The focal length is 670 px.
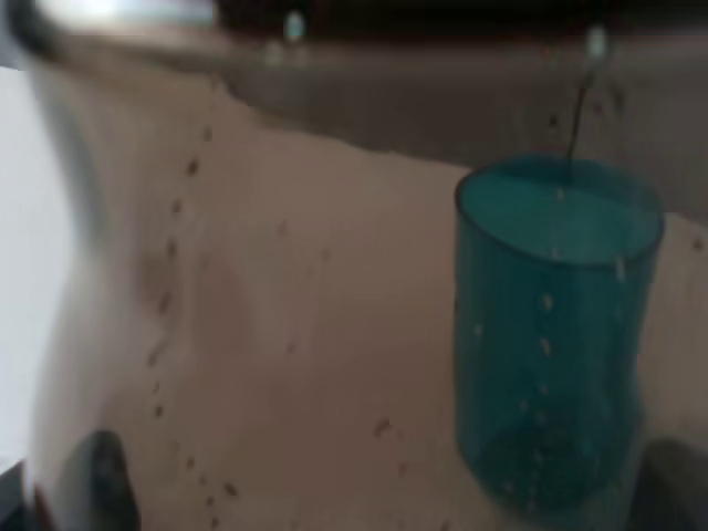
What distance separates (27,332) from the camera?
32.4 centimetres

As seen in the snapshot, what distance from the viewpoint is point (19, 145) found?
455 mm

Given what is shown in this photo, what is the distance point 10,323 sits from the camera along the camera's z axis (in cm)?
32.7

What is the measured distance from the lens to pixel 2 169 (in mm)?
431

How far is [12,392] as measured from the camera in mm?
296

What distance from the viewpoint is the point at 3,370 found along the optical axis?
0.305m

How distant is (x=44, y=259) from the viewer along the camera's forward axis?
1.201 ft
